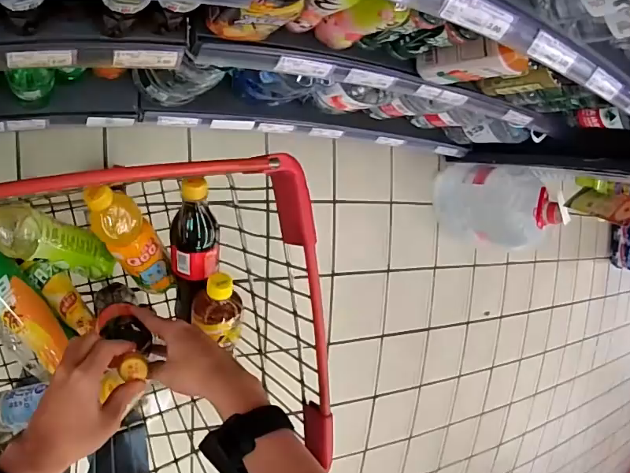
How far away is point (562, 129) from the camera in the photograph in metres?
1.153

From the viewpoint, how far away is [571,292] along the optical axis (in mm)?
2193

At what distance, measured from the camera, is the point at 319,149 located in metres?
1.305

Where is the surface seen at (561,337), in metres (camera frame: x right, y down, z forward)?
(1.267, 0.436, 2.179)

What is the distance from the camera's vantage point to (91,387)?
0.378m

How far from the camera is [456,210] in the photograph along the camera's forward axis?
4.776 feet

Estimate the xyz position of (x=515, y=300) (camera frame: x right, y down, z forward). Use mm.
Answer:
(852, 231, 1906)

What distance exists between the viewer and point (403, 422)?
164.0 centimetres

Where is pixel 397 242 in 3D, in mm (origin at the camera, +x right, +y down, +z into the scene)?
(259, 13, 1515)

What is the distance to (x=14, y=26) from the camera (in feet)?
1.621

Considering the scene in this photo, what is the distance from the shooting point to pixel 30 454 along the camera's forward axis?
32.6 centimetres

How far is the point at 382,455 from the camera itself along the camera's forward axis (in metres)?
1.624
